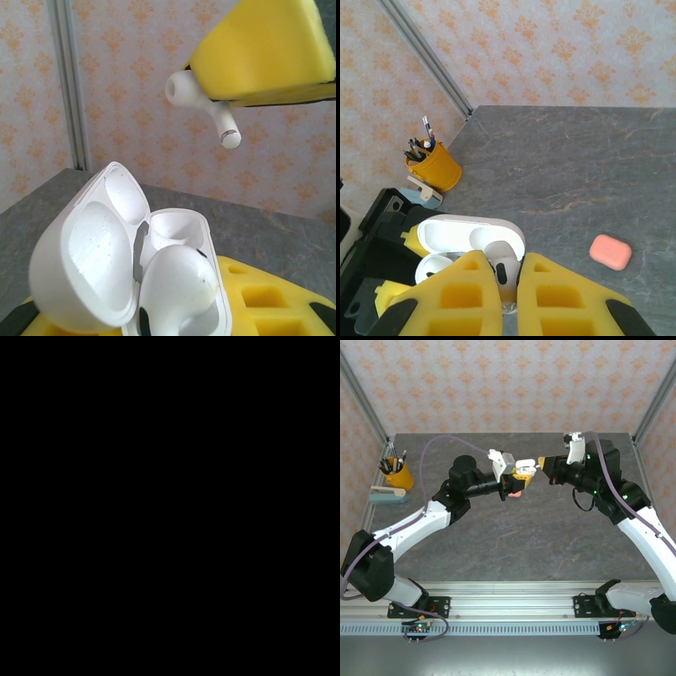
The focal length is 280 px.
Q1. closer one? the white charging case near [103, 259] / pixel [159, 161]
A1. white charging case near [103, 259]

Q2. Camera-wise, pixel [213, 11] or pixel [316, 190], which is closer?
A2. pixel [213, 11]

Q3. Pixel [258, 245] — depth (centimetres)? Roughly is fine. Digits only.
A3. 54

Q4. Depth reading at pixel [334, 194] (centimetres)? Roughly is fine. Digits only.
A4. 63

Q5. Report the point-to-point distance between the white charging case near [103, 259] and pixel [279, 176]. Measure in centimetres. Roughly is fine. Digits only.
A5. 66

Q6. From this vantage point, how far off is pixel [279, 176] (centimetres)? Roughly is fine. Digits only.
A6. 66

Q7. What is the depth value of pixel [292, 209] (centimetres)? Roughly is fine. Digits only.
A7. 69

